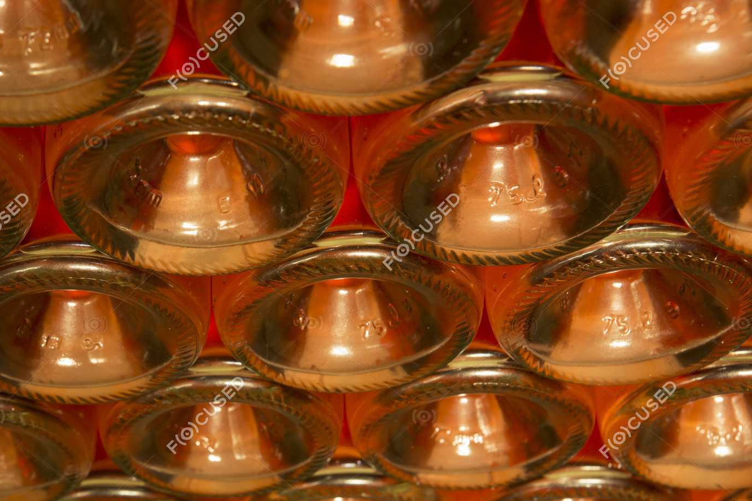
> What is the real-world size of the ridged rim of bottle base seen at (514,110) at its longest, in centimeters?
The longest measurement of the ridged rim of bottle base seen at (514,110) is around 8.1 centimeters.
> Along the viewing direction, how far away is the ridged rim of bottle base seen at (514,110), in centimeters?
Relative to the camera, the ridged rim of bottle base seen at (514,110) sits at a depth of 43.1 centimeters.
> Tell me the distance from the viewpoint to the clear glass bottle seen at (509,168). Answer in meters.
The clear glass bottle seen at (509,168) sits 0.478 meters from the camera.
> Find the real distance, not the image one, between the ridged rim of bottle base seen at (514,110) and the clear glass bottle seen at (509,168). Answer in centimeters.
The real-world distance between the ridged rim of bottle base seen at (514,110) and the clear glass bottle seen at (509,168) is approximately 4.9 centimeters.
